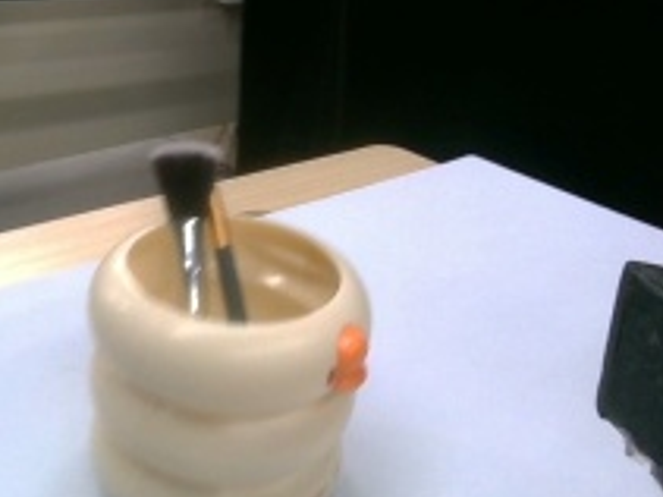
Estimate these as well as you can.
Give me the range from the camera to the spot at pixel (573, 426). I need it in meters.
0.353 m
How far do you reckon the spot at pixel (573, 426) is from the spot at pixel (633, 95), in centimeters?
84.3 cm
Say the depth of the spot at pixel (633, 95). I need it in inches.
42.3 in
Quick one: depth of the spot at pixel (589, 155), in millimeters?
1147 mm
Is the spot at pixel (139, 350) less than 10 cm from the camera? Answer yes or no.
no
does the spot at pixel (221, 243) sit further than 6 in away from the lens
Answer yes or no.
yes
